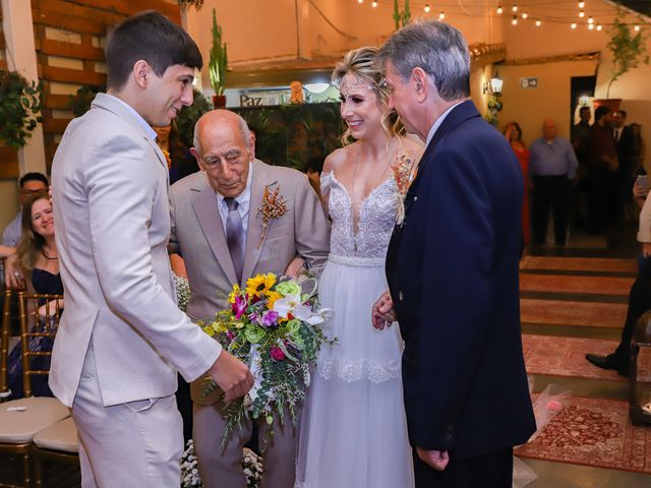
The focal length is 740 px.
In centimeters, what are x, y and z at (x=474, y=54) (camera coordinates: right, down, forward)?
(217, -277, 1082)

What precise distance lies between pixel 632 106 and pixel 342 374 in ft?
43.1

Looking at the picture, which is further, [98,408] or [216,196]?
[216,196]

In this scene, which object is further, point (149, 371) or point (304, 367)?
point (304, 367)

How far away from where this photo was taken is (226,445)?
9.06 feet

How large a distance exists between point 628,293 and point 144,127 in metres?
6.88

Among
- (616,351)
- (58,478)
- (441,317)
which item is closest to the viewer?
(441,317)

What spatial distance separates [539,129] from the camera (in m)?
14.8

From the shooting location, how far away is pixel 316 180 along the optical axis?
6191 millimetres

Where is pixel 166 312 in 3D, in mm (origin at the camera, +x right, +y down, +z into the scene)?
(-378, 163, 1760)

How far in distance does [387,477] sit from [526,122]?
13.2 m

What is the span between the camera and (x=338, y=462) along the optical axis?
9.30 feet

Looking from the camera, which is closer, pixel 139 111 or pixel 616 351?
pixel 139 111

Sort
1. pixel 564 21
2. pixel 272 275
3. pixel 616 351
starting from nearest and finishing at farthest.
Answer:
1. pixel 272 275
2. pixel 616 351
3. pixel 564 21

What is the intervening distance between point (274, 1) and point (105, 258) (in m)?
11.1

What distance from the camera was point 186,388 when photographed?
346cm

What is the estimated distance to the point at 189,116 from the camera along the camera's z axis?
7.48 m

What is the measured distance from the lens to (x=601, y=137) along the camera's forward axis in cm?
1245

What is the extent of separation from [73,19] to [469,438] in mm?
6679

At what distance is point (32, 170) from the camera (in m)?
6.49

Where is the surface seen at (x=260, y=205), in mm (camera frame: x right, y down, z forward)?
(-239, -141, 2748)

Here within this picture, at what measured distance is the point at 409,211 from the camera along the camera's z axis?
1829 millimetres

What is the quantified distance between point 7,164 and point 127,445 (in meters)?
5.01
